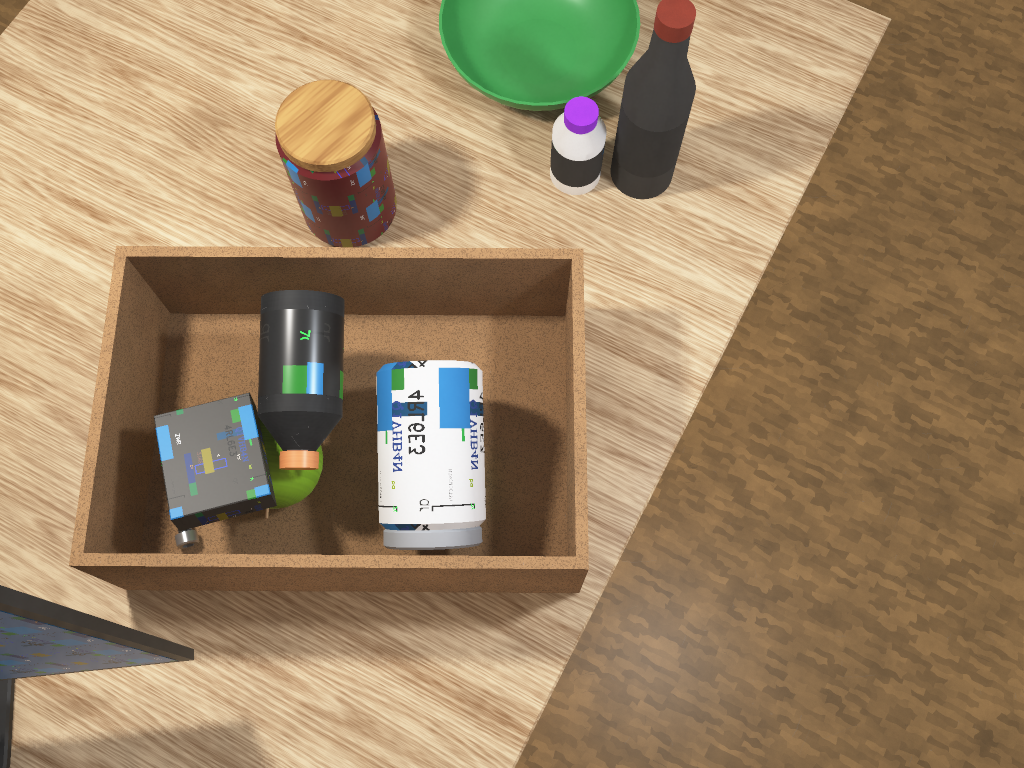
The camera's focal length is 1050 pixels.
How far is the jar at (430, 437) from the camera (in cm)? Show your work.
Real size ≈ 14.4 cm
Edges: (428, 360), (433, 549)
Apparent size = sqrt((433 - 428)^2 + (549 - 360)^2) = 189 px
Distance from the camera = focal length * real size / apparent size = 1050 * 14.4 / 189 = 80.0 cm
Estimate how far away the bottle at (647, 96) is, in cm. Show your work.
Real size ≈ 5.8 cm
Edges: (623, 92), (691, 104)
Apparent size = sqrt((691 - 623)^2 + (104 - 92)^2) = 69 px
Distance from the camera = focal length * real size / apparent size = 1050 * 5.8 / 69 = 88.3 cm
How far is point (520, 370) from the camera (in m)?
0.941
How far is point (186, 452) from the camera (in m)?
0.796
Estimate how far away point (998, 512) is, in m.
1.625
